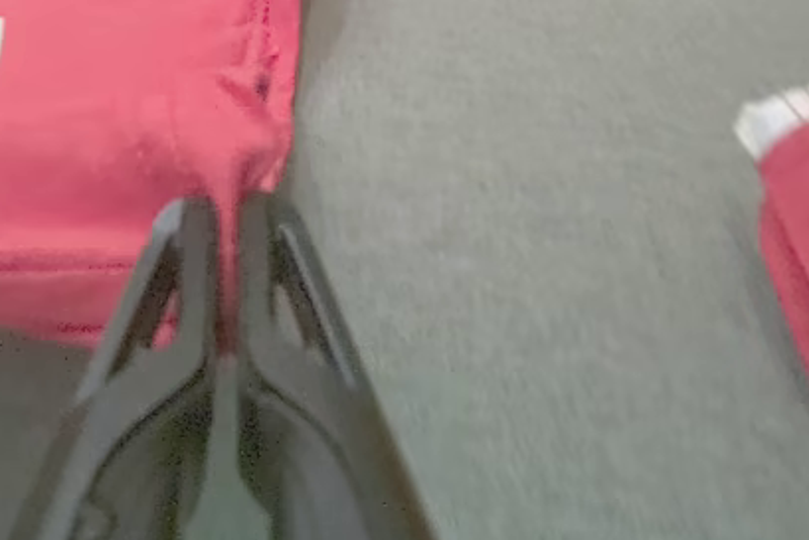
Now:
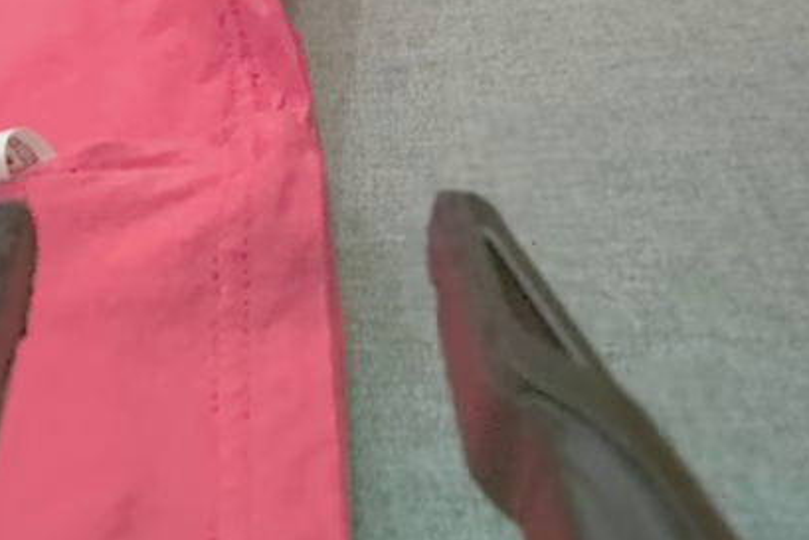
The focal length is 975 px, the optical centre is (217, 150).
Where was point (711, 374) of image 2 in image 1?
[592, 374]
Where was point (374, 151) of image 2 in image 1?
[375, 184]
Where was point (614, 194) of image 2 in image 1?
[549, 240]
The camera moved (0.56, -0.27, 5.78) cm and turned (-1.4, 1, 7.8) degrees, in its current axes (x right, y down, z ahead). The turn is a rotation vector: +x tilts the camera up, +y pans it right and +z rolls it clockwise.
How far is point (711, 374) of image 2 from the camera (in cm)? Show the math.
Match in image 1: (592, 374)
Lens distortion: small
Corrected for the turn = (592, 374) rotated by (1.4, -1, -7.8) degrees = (596, 297)
Shift in x = 596 - 711 = -115 px
Pixels from centre = 596 - 217 = 379 px
Depth = (focal length × move right - pixels from centre × move ahead) / shift = (975 × 0.56 - 379 × 5.78) / (-115) = (546 - 2190.62) / (-115) = -1644.62 / (-115) = 14.3 cm
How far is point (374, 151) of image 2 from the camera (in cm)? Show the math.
Match in image 1: (375, 184)
Lens distortion: small
Corrected for the turn = (375, 184) rotated by (1.4, -1, -7.8) degrees = (359, 140)
Shift in x = 359 - 374 = -15 px
Pixels from centre = 359 - 217 = 142 px
Depth = (focal length × move right - pixels from centre × move ahead) / shift = (975 × 0.56 - 142 × 5.78) / (-15) = (546 - 820.76) / (-15) = -274.76 / (-15) = 18.3 cm
